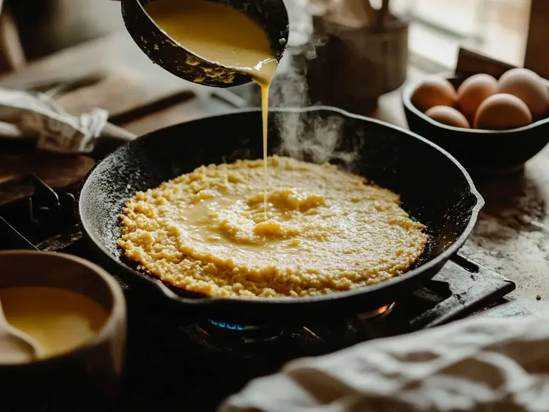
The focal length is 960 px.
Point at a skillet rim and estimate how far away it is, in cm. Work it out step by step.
Location: (291, 300)
Endpoints: (90, 240), (483, 204)
Apparent size = sqrt((483 - 90)**2 + (240 - 204)**2) = 395 px
True size ~ 26.3 cm
Distance from the camera = focal length * true size / apparent size = 960 * 26.3 / 395 = 63.9 cm
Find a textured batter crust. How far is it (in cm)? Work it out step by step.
Location: (272, 240)
Endpoints: (123, 229), (426, 235)
Apparent size = sqrt((426 - 123)**2 + (235 - 229)**2) = 303 px
True size ~ 24.3 cm
Distance from the camera = focal length * true size / apparent size = 960 * 24.3 / 303 = 77.0 cm
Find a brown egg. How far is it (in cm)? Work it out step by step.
Location: (502, 113)
Endpoints: (475, 116), (529, 110)
Apparent size = sqrt((529 - 475)**2 + (116 - 110)**2) = 54 px
True size ~ 4.8 cm
Distance from the camera = focal length * true size / apparent size = 960 * 4.8 / 54 = 85.3 cm
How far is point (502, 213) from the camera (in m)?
0.84
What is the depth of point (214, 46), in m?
0.75
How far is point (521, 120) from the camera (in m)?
0.84
